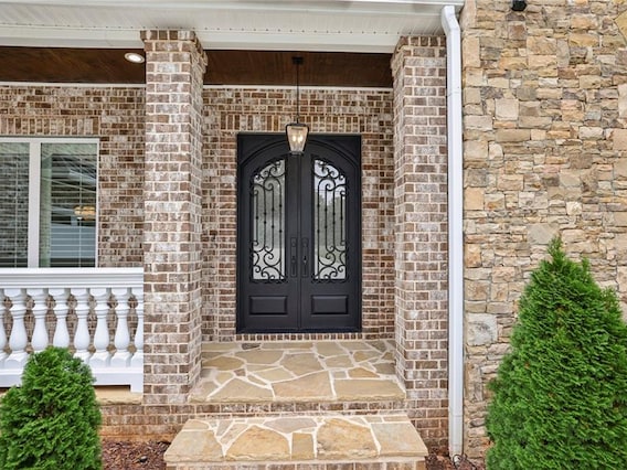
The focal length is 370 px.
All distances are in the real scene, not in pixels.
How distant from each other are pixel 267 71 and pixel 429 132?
6.53 ft

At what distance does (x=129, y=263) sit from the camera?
4.45m

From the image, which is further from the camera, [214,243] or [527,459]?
[214,243]

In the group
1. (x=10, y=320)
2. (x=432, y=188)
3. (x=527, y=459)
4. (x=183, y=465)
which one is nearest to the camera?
(x=527, y=459)

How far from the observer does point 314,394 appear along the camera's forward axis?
3.08m

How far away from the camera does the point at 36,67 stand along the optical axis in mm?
4020

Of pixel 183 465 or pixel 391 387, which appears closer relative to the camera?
pixel 183 465

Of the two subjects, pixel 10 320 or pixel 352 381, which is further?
pixel 10 320

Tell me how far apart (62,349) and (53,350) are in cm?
5

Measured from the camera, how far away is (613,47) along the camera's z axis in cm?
298

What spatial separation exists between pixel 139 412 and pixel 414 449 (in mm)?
2172

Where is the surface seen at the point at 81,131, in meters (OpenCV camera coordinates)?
(-2.74, -1.22, 4.44)

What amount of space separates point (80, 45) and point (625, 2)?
15.0ft

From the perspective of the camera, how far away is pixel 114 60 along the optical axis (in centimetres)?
380

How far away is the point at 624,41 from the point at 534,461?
3240mm

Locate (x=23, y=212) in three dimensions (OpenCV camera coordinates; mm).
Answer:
(-3450, -269, 4489)

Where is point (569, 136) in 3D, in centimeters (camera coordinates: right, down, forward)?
(205, -79, 296)

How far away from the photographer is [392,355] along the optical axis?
4001 mm

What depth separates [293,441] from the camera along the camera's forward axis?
2654mm

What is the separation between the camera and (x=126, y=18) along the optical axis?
2990 mm

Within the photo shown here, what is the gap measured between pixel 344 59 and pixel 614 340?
324 cm

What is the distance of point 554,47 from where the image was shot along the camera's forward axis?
2.96 m

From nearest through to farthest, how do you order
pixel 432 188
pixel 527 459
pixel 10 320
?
pixel 527 459
pixel 432 188
pixel 10 320
